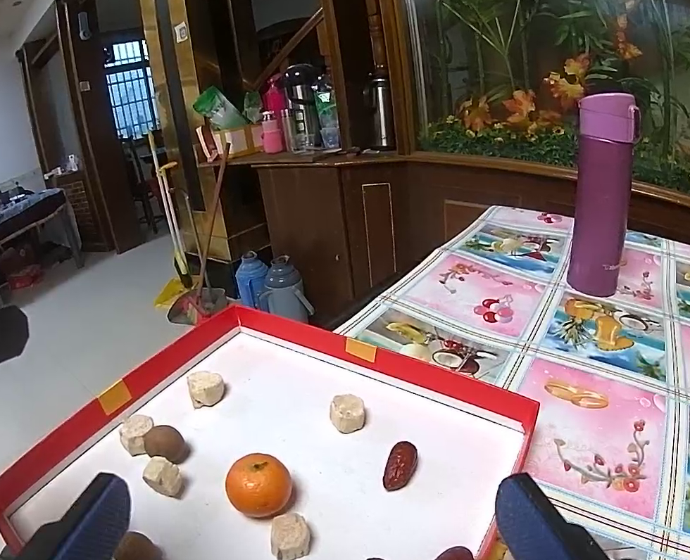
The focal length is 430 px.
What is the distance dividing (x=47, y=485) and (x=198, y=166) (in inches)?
75.25

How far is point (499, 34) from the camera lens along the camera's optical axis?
119.0 centimetres

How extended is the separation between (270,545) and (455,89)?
1.499 m

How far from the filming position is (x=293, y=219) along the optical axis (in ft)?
5.665

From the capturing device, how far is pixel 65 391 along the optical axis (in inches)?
63.71

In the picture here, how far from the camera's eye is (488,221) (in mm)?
634

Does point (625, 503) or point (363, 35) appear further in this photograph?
point (363, 35)

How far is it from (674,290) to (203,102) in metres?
1.857

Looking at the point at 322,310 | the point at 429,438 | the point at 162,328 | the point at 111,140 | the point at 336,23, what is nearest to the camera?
the point at 429,438

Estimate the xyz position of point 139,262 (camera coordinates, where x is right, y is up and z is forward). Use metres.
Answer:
(-1.557, 0.176, 3.065)

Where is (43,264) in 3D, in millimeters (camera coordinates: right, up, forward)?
(-2779, 260, 3341)

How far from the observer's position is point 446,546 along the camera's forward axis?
7.38 inches

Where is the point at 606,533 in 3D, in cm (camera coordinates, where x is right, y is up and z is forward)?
(15.3, -13.3, 18.0)

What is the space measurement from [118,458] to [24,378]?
7.023ft

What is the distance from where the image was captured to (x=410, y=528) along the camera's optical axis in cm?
19.8

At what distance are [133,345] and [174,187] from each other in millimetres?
881

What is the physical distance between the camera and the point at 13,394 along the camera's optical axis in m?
1.618

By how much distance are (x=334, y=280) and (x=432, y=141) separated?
66.6cm

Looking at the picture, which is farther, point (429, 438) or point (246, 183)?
point (246, 183)

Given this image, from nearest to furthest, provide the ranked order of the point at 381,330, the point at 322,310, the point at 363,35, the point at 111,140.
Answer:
the point at 381,330, the point at 363,35, the point at 322,310, the point at 111,140

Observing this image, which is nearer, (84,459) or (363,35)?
(84,459)

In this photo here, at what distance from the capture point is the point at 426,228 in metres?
1.569

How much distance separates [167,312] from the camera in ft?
7.258
